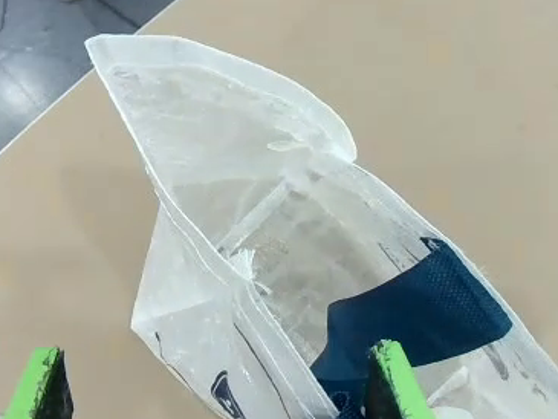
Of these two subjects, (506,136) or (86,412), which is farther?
(506,136)

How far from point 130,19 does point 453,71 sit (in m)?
1.01

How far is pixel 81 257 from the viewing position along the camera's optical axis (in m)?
0.41

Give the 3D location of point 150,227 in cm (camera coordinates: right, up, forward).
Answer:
(-9.9, -1.4, 41.9)

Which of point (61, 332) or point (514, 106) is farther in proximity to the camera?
point (514, 106)

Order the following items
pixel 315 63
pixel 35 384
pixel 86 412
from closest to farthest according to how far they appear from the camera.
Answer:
pixel 35 384, pixel 86 412, pixel 315 63

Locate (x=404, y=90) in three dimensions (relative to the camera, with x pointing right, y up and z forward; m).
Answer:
(0.114, 0.105, 0.483)

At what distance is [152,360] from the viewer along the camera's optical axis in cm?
40.7

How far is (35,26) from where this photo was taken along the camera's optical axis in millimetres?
1236

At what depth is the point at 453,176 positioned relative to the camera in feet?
1.59

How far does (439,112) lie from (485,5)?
14.1cm

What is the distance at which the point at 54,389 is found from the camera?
0.12 meters

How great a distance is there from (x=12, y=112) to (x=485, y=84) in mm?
1092

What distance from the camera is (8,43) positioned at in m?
1.22

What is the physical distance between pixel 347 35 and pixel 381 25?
0.04m

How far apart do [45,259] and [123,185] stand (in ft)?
0.28

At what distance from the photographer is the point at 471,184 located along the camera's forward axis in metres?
0.49

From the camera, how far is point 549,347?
0.49 meters

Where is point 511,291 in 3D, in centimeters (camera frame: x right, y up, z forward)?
(21.8, -7.6, 48.5)

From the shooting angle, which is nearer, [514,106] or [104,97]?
[104,97]

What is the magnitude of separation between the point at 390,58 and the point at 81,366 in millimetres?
371

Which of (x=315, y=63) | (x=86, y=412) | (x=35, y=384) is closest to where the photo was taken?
(x=35, y=384)

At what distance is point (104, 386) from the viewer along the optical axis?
15.62 inches
